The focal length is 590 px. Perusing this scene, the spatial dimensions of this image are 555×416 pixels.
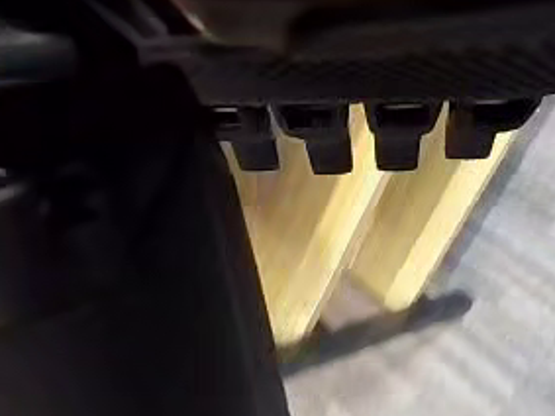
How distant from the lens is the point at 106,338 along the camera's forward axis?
0.051m

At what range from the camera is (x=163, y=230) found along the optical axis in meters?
0.054

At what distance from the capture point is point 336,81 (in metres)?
0.072

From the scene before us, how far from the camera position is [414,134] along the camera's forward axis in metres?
0.127

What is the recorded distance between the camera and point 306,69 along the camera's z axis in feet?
0.220

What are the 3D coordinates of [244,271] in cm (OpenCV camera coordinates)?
(-0.4, 0.7, 6.6)

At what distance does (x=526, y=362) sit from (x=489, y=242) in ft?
0.469

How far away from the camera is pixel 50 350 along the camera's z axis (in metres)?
0.049

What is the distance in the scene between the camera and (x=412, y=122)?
0.118m

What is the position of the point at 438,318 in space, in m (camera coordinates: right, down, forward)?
(0.187, 0.128, 0.665)

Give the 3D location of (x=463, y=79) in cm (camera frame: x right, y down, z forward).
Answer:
(2.3, -1.6, 7.3)

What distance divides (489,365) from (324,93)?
0.675 m

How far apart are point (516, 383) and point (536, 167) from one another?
24.8cm

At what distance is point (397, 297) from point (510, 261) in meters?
0.140

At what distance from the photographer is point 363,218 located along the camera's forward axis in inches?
18.55

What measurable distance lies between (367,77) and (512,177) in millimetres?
634

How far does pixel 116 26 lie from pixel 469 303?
0.689 meters

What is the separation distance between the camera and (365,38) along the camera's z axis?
5.8 cm
